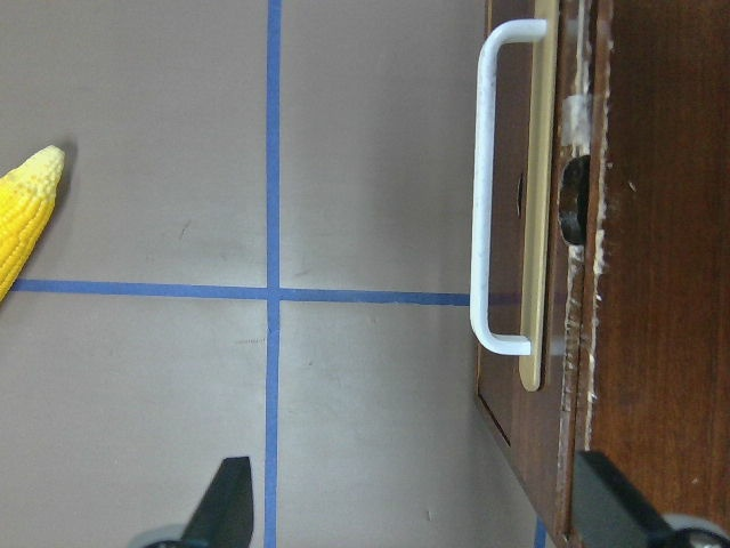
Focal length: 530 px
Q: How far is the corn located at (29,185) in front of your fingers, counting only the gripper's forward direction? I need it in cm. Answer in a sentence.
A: Only counting the approach direction, the corn located at (29,185) is forward of the fingertip plane by 23.6 centimeters.
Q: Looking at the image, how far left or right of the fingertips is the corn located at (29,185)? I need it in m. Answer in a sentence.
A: The lateral move that lines the hand up with the corn located at (29,185) is 0.262 meters to the left.
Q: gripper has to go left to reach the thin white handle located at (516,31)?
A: No
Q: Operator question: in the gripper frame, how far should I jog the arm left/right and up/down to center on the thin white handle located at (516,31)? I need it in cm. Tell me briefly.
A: Go 5.9 centimeters to the right and 16.5 centimeters up.
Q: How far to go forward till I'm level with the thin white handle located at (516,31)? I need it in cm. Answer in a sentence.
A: Moving straight along its axis, the tool tip reaches the level of the thin white handle located at (516,31) after 11.7 centimeters.
